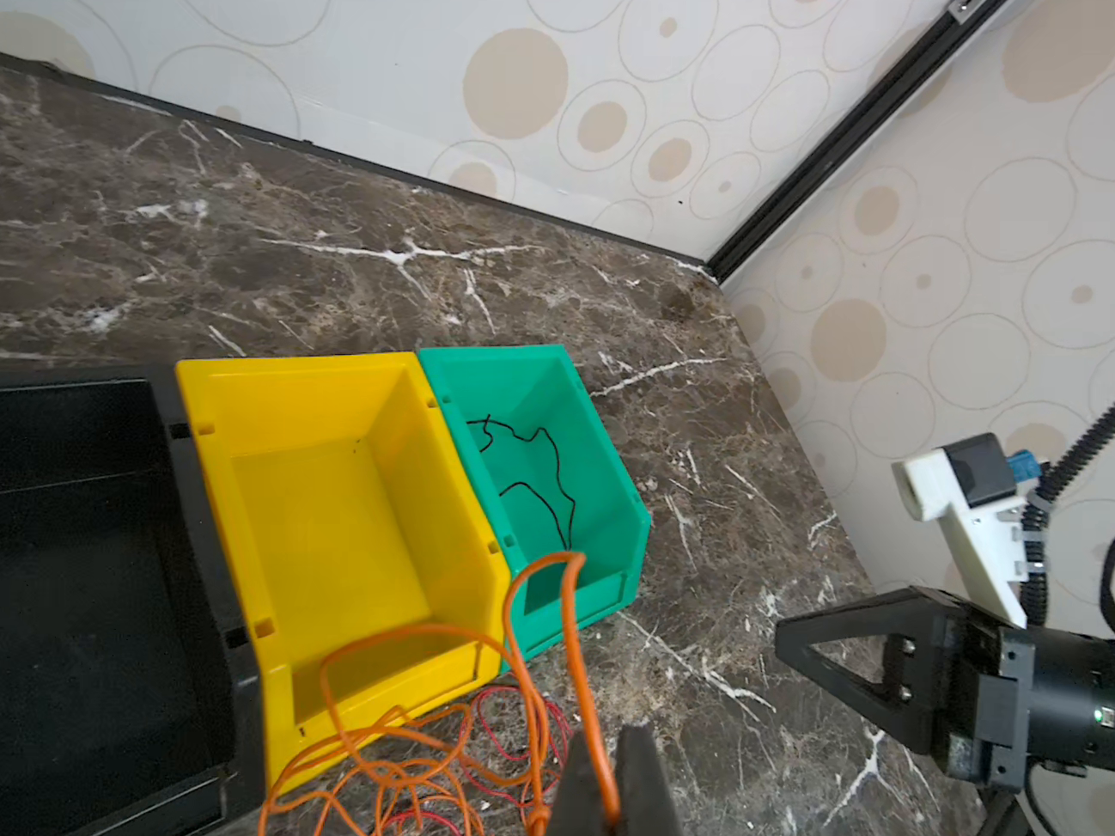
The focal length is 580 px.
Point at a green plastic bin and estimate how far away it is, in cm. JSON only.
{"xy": [555, 490], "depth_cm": 44.4}
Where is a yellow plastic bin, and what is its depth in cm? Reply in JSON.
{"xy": [349, 515], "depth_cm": 35.3}
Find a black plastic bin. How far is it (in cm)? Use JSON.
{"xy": [27, 676], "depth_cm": 24.0}
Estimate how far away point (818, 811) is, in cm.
46.8
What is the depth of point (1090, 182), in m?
0.59
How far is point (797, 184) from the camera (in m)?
0.80
